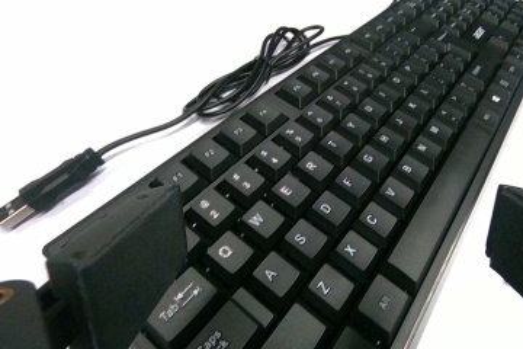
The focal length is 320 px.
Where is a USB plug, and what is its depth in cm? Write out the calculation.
Location: (45, 191)
Opposite edges: (42, 177), (56, 201)
Apparent size = sqrt((56 - 42)^2 + (201 - 177)^2) = 28 px
Physical size ≈ 1.2 cm
Depth = focal length * physical size / apparent size = 320 * 1.2 / 28 = 13.7 cm
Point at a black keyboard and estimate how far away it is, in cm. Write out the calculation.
Location: (330, 182)
Opposite edges: (277, 85), (428, 306)
Apparent size = sqrt((428 - 277)^2 + (306 - 85)^2) = 268 px
Physical size ≈ 13.7 cm
Depth = focal length * physical size / apparent size = 320 * 13.7 / 268 = 16.4 cm
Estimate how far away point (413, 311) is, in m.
0.12
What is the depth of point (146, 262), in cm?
7.2
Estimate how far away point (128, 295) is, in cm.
6.7
